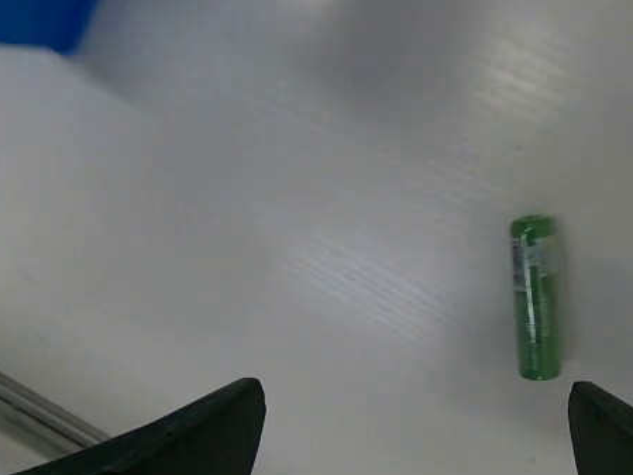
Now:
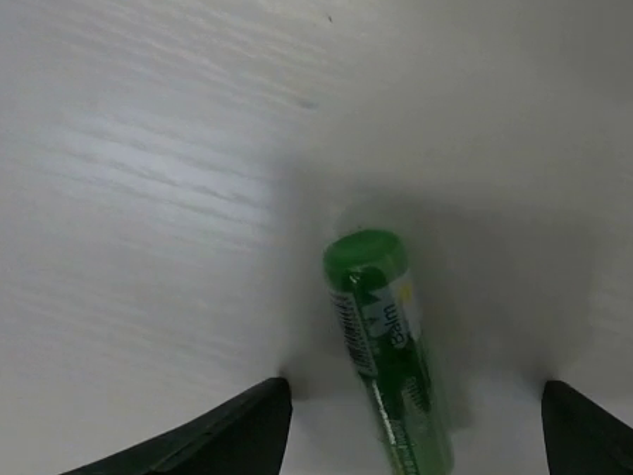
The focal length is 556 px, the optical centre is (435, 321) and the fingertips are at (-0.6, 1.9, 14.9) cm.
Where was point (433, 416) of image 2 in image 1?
[554, 328]
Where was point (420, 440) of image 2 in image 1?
[545, 341]
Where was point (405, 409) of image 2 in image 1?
[539, 316]
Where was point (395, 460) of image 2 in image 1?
[525, 352]
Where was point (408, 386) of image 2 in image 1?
[543, 302]
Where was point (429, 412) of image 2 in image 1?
[552, 324]
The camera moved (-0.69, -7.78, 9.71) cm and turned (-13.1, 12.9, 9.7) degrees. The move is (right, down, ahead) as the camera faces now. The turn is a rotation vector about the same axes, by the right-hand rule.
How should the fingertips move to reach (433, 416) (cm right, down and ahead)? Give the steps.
Same point in image 1: (554, 328)
Lens distortion: small
With the camera's turn undone = (554, 328) rotated by (13.1, -12.9, -9.7) degrees = (417, 190)
Disparity in y = 190 − 416 = -226 px
Pixels from centre = 190 − 321 = -131 px
Depth = (focal length × move down − pixels from centre × move ahead) / disparity = (556 × (-7.78) − (-131) × 9.71) / (-226) = (-4325.68 − (-1272.01)) / (-226) = -3053.67 / (-226) = 13.5 cm
Right of the camera = (x − centre x) × depth / focal length = (433 − 435) × 13.5 / 556 = 0.0 cm
Down from the camera = (y − centre y) × depth / focal length = (416 − 321) × 13.5 / 556 = 2.3 cm
From the fingertips = (right, down, depth) − fingertips = (0.0, 2.3, 13.5) − (-0.6, 1.9, 14.9) = (0.6, 0.4, -1.4) cm
Between the fingers? yes
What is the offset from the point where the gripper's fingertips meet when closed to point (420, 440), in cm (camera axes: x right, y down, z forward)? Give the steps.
Same point in image 1: (545, 341)
Lens distortion: small
With the camera's turn undone = (545, 341) rotated by (13.1, -12.9, -9.7) degrees = (410, 205)
Disparity in y = 205 − 440 = -235 px
Pixels from centre = 205 − 321 = -116 px
Depth = (focal length × move down − pixels from centre × move ahead) / disparity = (556 × (-7.78) − (-116) × 9.71) / (-235) = (-4325.68 − (-1126.36)) / (-235) = -3199.32 / (-235) = 13.6 cm
Right of the camera = (x − centre x) × depth / focal length = (420 − 435) × 13.6 / 556 = -0.4 cm
Down from the camera = (y − centre y) × depth / focal length = (440 − 321) × 13.6 / 556 = 2.9 cm
From the fingertips = (right, down, depth) − fingertips = (-0.4, 2.9, 13.6) − (-0.6, 1.9, 14.9) = (0.2, 1.0, -1.3) cm
Between the fingers? yes
